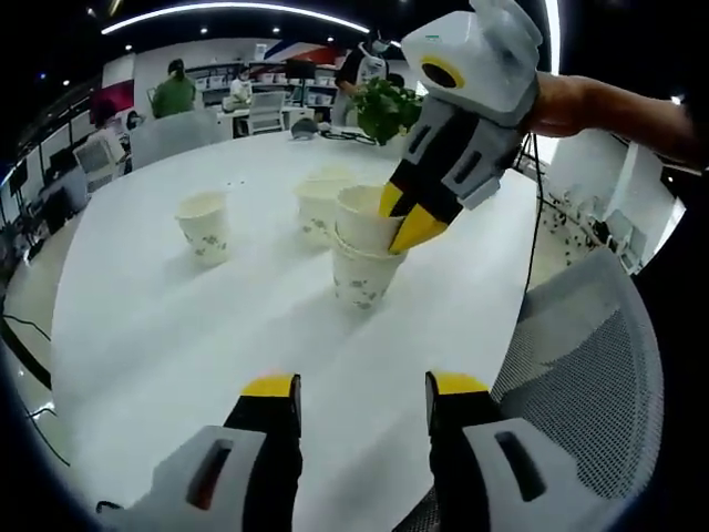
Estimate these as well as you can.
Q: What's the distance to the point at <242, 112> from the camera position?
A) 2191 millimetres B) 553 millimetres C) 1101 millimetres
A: A
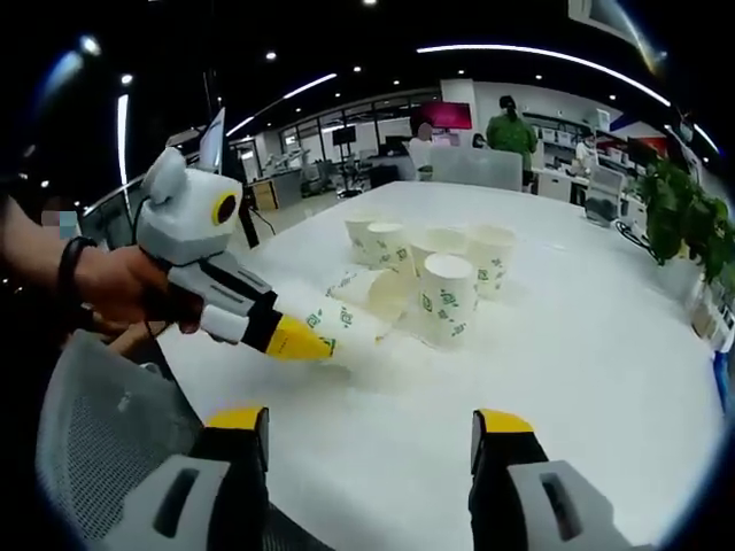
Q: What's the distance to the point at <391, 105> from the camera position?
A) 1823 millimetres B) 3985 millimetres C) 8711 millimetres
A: B
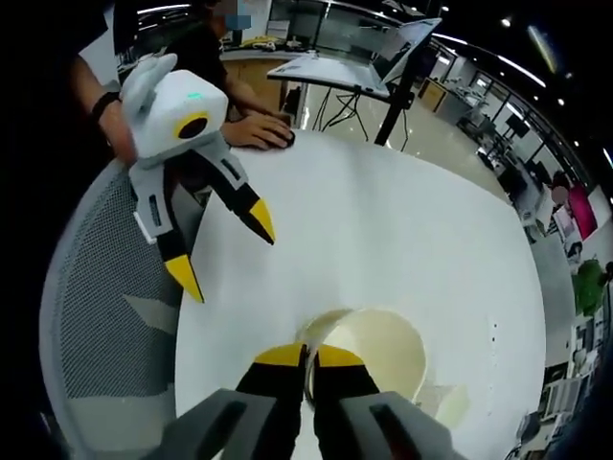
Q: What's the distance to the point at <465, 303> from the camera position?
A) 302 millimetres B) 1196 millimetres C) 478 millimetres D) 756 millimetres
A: A
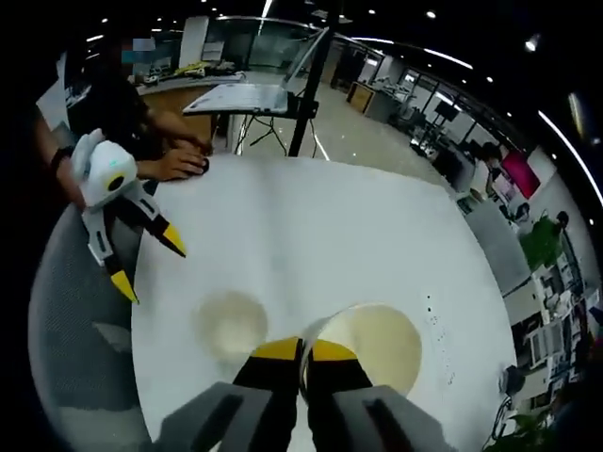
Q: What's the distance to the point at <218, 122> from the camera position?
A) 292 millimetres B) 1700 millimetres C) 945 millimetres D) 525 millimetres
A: B
